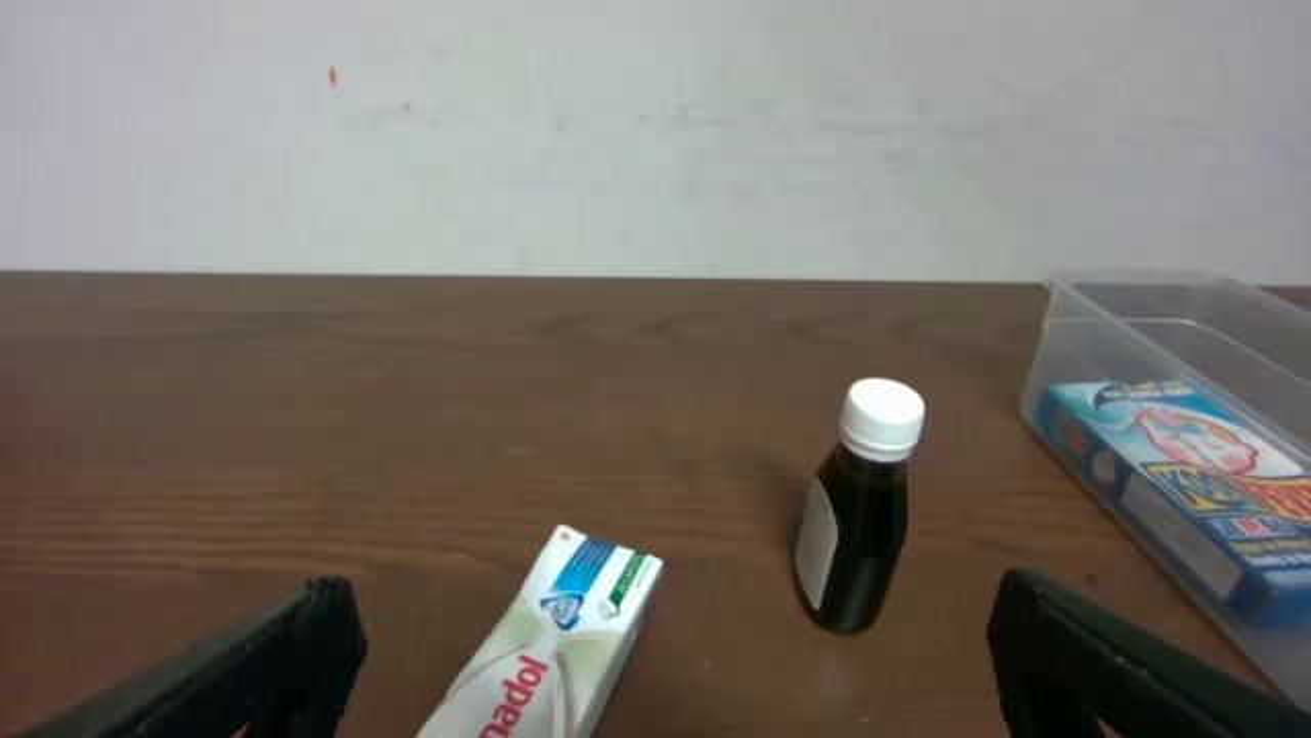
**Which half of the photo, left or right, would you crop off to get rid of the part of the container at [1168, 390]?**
Right

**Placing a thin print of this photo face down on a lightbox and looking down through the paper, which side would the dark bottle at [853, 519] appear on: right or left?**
Left

